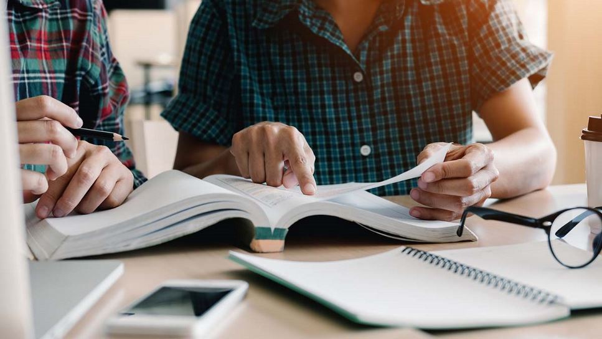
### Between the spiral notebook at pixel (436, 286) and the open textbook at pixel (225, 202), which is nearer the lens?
spiral notebook

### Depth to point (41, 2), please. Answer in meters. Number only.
1.303

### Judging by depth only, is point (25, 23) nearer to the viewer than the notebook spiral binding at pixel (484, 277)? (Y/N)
N.

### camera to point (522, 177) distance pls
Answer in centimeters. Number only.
121.8

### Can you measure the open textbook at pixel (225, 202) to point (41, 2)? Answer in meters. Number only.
0.547

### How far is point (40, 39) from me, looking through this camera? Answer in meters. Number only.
1.308

